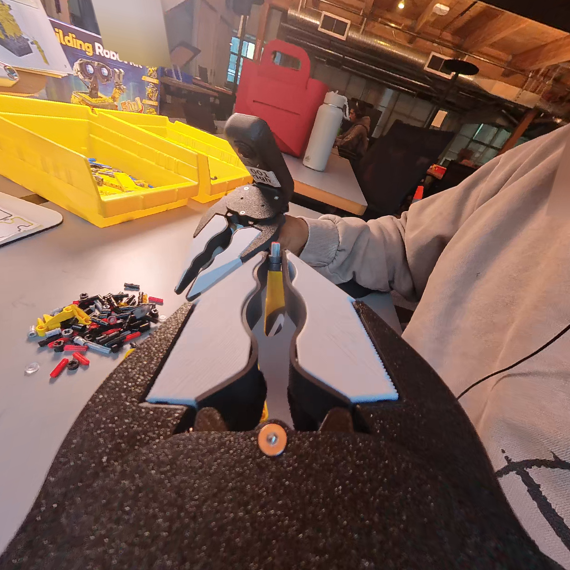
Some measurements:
From the viewpoint of this photo, pixel (368, 247) is 39.1 centimetres away.
Relative to the camera, the white bottle @ (323, 134) sits at a depth of 89.1 centimetres.
The camera is separated from pixel (349, 148) by 323.5 centimetres.
Of the red bag @ (278, 95) and pixel (402, 16), the more distant from the viewpoint is pixel (402, 16).
In this photo, of pixel (400, 180) and pixel (431, 265), the more distant one is pixel (400, 180).
Pixel (167, 373) appears at a camera distance of 7.0 centimetres.
The range from the camera to pixel (388, 171) is 119.5 centimetres.
The actual distance between the white bottle @ (323, 134) and pixel (431, 265) is close to 73.2 centimetres.
